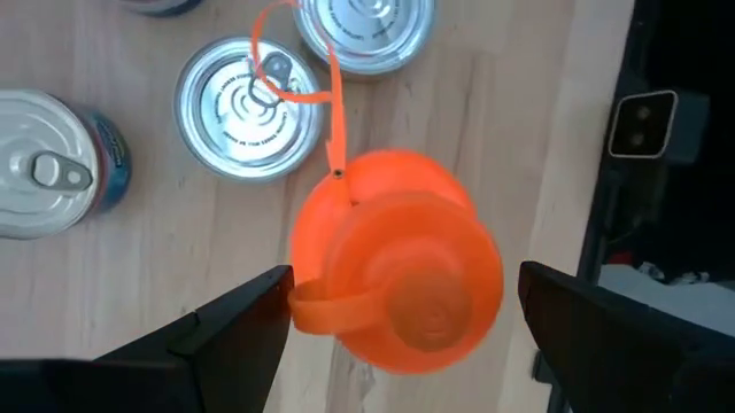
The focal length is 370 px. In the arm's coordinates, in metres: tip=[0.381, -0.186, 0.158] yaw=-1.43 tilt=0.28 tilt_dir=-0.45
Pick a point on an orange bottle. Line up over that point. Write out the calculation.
Orange bottle: at (395, 273)
Where the gripper would land: (404, 274)
Error right in the picture ≈ -0.009 m
Error up in the picture ≈ 0.008 m
Picture right, in the arm's axes = (cos(yaw), sin(yaw)) = (cos(-1.43), sin(-1.43)) = (0.140, -0.990)
Picture up, in the arm's axes = (-sin(yaw), cos(yaw)) = (0.990, 0.140)
Move = error right × picture right + error up × picture up = -0.009 × (0.140, -0.990) + 0.008 × (0.990, 0.140) = (0.007, 0.010) m
Goal = tip + move = (0.381, -0.186) + (0.007, 0.010) = (0.388, -0.176) m
Distance to move = √(0.007² + 0.010²) = 0.012 m
Already lined up (within 0.02 m)? 0.012 < 0.02, so yes
